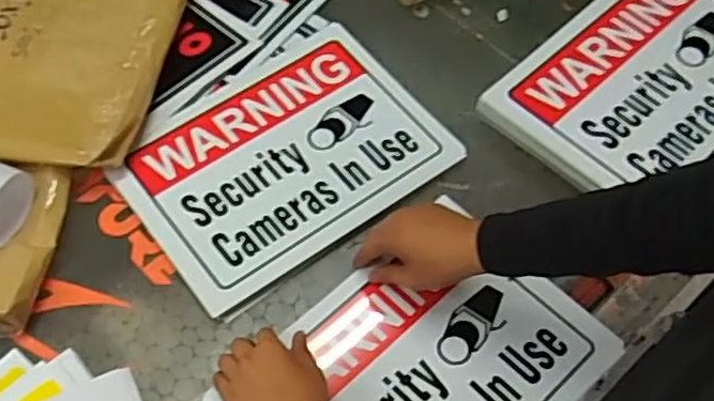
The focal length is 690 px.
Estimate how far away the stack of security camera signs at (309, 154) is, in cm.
81.1
